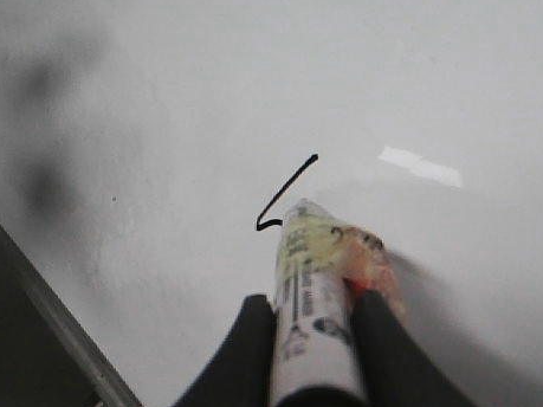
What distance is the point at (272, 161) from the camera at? The point at (272, 161) sits about 23.0 centimetres away.
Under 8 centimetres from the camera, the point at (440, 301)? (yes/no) No
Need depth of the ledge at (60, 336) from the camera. 38.7 centimetres or so.
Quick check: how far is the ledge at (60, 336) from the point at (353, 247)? My estimate is 30.6 centimetres.
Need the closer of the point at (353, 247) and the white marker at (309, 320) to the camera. The white marker at (309, 320) is nearer the lens.
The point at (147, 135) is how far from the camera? The camera is 30.7 centimetres from the point at (147, 135).
